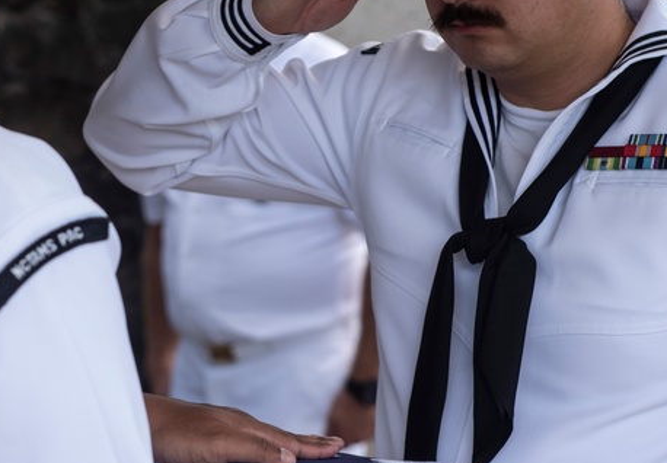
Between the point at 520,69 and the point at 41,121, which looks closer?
the point at 520,69

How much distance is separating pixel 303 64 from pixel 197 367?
6.17 ft

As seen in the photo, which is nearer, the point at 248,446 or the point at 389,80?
the point at 248,446

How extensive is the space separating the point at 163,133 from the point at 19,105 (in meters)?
3.03

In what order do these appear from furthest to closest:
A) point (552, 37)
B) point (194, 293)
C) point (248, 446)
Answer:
point (194, 293)
point (552, 37)
point (248, 446)

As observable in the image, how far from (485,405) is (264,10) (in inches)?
29.4

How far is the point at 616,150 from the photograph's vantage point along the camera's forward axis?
7.30ft

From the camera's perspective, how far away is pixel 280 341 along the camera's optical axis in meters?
4.27

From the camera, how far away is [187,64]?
2512 millimetres

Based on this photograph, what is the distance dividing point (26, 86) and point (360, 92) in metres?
3.15

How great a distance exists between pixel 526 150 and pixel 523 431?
46 cm

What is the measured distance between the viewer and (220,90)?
8.27 ft

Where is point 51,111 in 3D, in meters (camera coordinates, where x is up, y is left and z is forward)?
(0.44, 1.04, 5.49)

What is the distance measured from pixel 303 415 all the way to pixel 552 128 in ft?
7.19

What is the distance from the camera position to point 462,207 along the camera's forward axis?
2.30m

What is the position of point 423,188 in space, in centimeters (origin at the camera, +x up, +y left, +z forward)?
(7, -14, 240)

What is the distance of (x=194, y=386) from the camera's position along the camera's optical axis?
443 centimetres

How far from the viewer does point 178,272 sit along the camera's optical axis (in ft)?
14.3

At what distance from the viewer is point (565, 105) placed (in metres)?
2.39

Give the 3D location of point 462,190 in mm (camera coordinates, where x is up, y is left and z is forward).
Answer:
(64, -199, 2317)

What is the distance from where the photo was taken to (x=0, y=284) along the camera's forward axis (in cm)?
133

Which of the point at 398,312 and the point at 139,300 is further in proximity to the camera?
the point at 139,300

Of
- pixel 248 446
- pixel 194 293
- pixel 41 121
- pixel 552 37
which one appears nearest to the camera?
pixel 248 446
